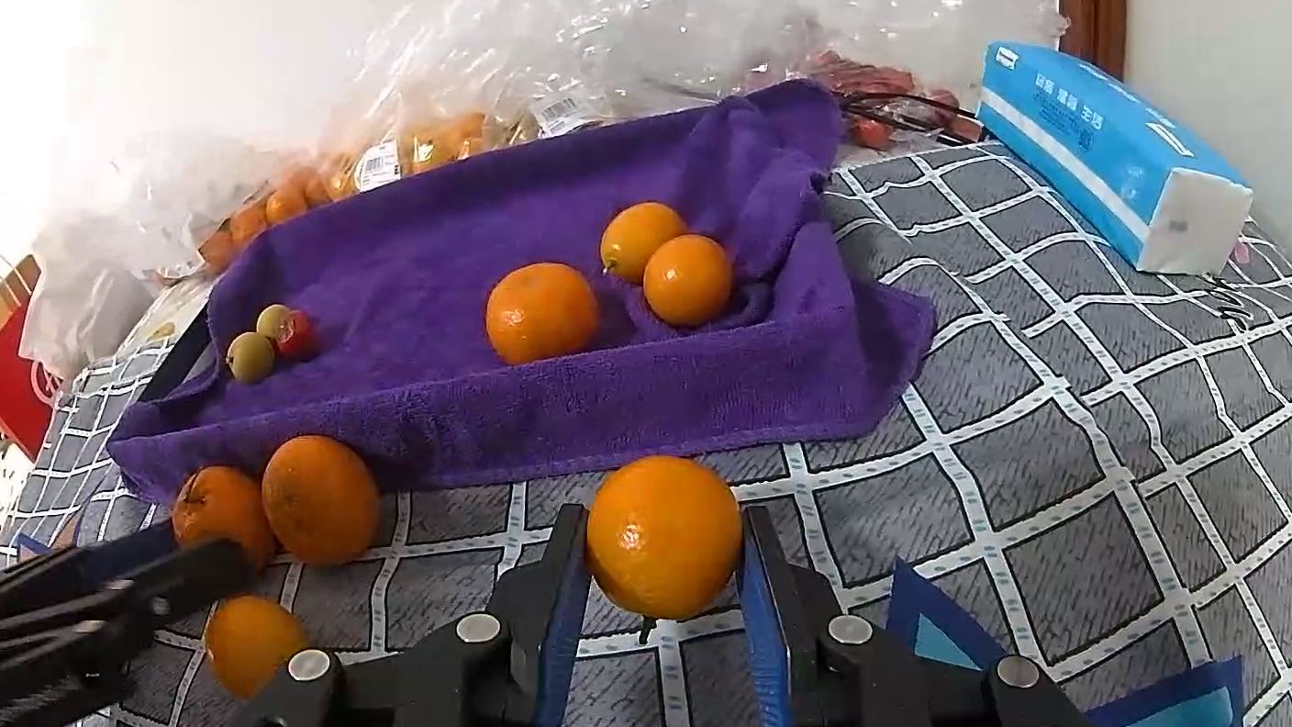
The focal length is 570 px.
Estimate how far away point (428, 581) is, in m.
0.149
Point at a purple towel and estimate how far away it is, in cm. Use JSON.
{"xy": [395, 269], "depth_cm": 29.1}
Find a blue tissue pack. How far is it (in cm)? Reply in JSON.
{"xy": [1048, 87], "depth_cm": 21.0}
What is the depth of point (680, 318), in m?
0.195
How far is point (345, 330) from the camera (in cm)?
25.4
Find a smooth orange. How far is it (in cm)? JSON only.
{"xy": [665, 539], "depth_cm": 10.1}
